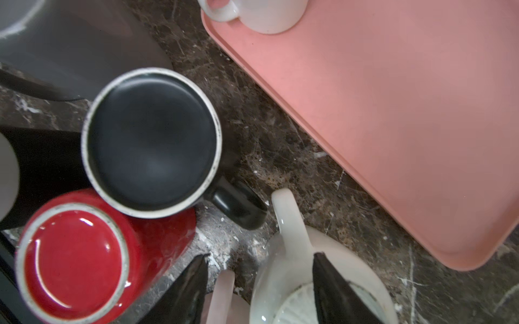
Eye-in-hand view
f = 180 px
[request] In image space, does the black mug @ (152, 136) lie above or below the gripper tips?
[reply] In the camera image, the black mug @ (152, 136) is above the gripper tips.
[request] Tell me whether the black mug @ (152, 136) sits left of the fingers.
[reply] yes
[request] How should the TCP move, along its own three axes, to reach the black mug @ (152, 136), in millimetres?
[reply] Shift 60mm left, 52mm up and 37mm forward.
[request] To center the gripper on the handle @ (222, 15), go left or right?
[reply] Left, no doubt.
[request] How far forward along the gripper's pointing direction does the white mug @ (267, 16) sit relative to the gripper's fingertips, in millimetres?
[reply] I'd say 148mm.
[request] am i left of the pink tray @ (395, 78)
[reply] yes
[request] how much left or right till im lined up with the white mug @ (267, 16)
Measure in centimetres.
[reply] Close to 1.0cm right.
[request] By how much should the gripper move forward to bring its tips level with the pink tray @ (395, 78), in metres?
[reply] 0.149m more.
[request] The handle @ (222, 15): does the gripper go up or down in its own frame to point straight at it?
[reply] It's up in the gripper's frame.
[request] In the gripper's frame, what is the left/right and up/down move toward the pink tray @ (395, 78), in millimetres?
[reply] Shift 150mm right and 74mm up.
